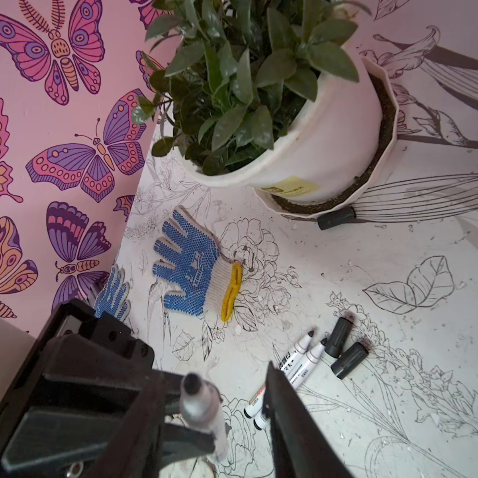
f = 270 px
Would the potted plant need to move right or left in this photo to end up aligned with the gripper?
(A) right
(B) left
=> B
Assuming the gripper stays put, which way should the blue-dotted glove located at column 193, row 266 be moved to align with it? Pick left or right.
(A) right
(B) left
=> A
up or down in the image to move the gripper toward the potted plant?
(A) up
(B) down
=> A
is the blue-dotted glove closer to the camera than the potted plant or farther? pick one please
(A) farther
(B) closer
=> A
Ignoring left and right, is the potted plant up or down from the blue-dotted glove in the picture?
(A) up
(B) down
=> A
